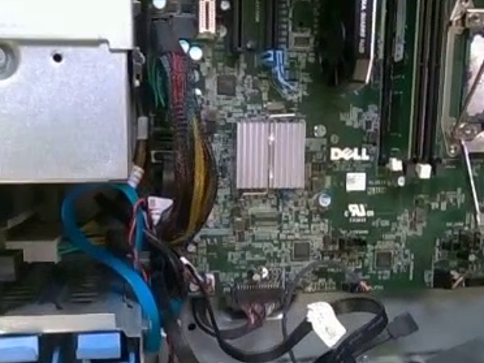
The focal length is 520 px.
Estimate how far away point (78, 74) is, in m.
0.171
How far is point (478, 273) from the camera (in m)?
0.356
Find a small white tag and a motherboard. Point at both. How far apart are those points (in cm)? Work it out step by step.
Small white tag: at (329, 331), depth ≈ 24.1 cm
Motherboard: at (348, 44), depth ≈ 26.2 cm
Gap in the image plane ≈ 14.4 cm
Depth gap = 26.2 - 24.1 = 2.1 cm
Distance = sqrt(gap in the image plane^2 + depth gap^2) = sqrt(14.4^2 + 2.1^2) = 14.6 cm
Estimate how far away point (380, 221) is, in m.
0.343
